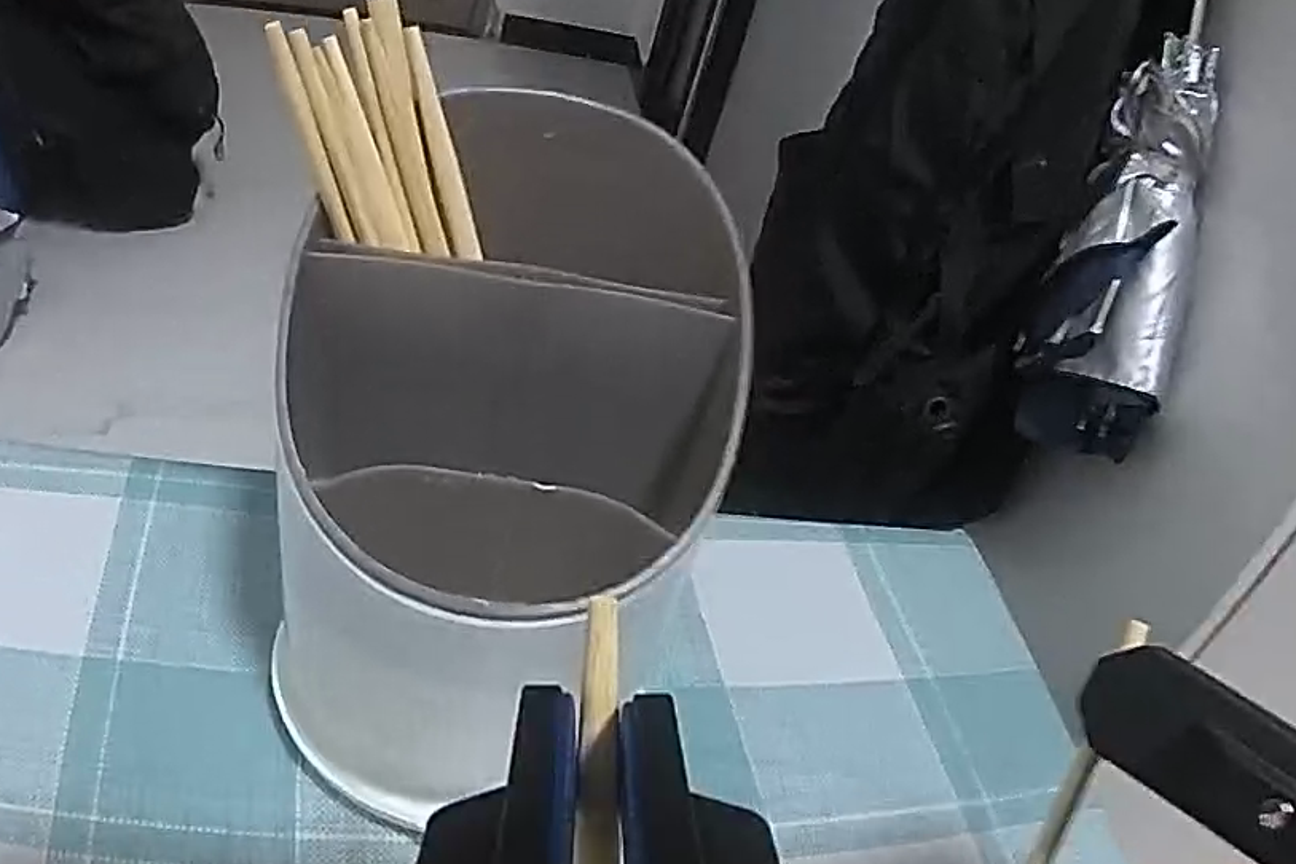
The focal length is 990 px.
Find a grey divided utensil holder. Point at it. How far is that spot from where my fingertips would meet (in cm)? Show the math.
Where the fingertips would meet: at (583, 739), depth ≈ 13.1 cm
Grey divided utensil holder: at (512, 435), depth ≈ 25.2 cm
Ahead = object depth − fingertip depth = 25.2 − 13.1 = 12.1 cm
Right of the fingertips ≈ -1.9 cm
Down from the fingertips ≈ -4.7 cm
Total distance = √(ahead² + right² + down²) = √(12.1² + (-1.9)² + (-4.7)²) = 13.1 cm
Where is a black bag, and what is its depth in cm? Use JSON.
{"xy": [88, 69], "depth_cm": 104.5}
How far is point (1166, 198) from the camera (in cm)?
41.3
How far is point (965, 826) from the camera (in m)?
0.309
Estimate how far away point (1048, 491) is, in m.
0.550
